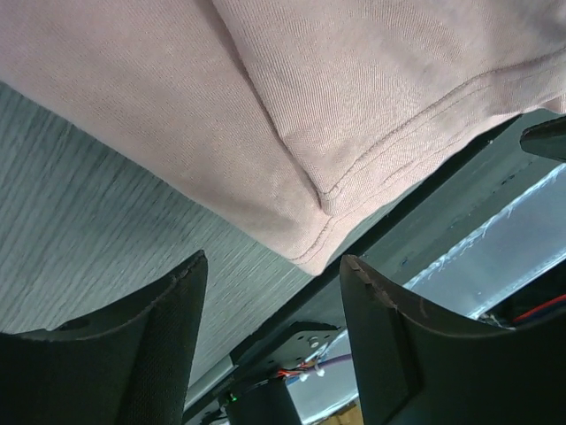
(1) From this vantage point, how far off is the spot at <476, 142>? (Unit: centimeters) Roughly is fine. Reply in plain English.
Solution: The depth is 21 cm.
(2) I need to know which is nearer the camera, the spot at <167, 318> or the spot at <246, 330>. Reply in plain English.
Solution: The spot at <167, 318> is closer to the camera.
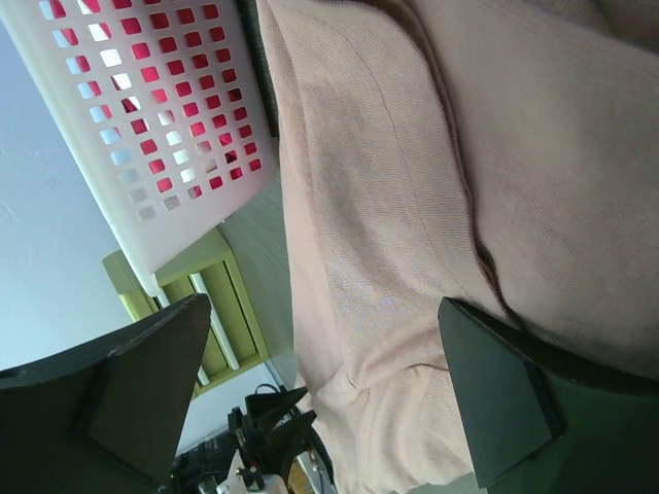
(3) From this vantage point, how far off is the spot at <466, 375>? (Unit: centimeters) Roughly is fine. Reply in plain English.
Solution: The depth is 11 cm.
(4) I need to know which is nearer the camera, the spot at <24, 141> or the spot at <26, 412>. Reply in plain English.
Solution: The spot at <26, 412> is closer to the camera.
